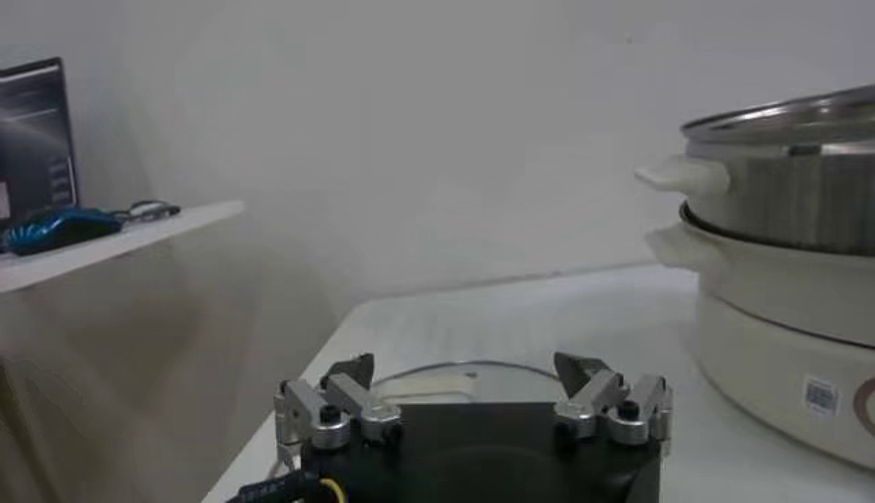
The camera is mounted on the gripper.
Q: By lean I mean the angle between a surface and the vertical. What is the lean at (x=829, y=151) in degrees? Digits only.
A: 6
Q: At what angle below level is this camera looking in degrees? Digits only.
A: 15
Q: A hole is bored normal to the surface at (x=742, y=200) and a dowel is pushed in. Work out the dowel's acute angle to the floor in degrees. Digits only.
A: 5
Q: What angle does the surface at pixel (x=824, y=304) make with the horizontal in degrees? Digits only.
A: 86
